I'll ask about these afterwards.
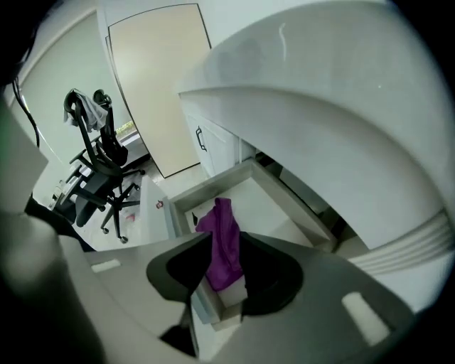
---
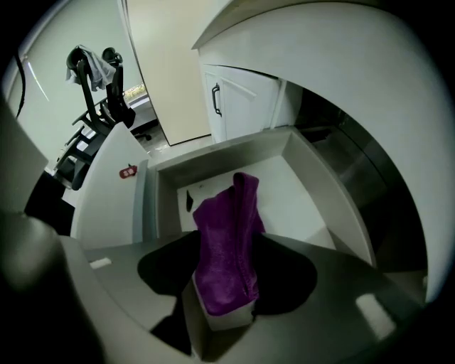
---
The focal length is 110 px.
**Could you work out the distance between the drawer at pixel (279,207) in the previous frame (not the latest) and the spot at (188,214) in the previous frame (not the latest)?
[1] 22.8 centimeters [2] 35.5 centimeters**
1

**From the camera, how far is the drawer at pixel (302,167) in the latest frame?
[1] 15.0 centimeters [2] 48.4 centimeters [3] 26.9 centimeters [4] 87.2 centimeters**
1

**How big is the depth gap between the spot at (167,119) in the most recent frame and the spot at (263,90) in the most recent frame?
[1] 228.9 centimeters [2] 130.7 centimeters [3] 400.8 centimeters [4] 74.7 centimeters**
4

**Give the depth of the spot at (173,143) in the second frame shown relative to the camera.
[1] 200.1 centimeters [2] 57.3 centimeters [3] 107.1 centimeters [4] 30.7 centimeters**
3

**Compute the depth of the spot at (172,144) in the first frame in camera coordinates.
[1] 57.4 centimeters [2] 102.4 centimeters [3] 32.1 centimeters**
2

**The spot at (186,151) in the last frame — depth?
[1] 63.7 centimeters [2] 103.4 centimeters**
2

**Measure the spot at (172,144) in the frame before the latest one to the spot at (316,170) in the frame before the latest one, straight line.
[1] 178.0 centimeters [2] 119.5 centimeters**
2

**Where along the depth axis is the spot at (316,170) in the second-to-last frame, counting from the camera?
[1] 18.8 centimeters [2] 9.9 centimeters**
2

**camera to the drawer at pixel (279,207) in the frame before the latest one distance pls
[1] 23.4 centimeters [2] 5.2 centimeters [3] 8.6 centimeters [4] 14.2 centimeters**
1

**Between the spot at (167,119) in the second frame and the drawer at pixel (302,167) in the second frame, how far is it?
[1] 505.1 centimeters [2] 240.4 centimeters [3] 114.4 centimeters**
3

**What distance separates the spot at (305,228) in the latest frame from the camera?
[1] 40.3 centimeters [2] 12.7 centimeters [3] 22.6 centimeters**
2

